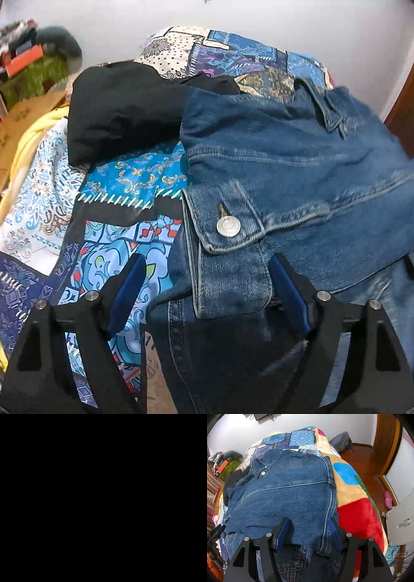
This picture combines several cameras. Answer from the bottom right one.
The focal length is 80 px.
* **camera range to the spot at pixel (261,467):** 10 inches
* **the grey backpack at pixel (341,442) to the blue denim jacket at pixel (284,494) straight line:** 53 inches
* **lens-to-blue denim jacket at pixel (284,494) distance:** 6 inches
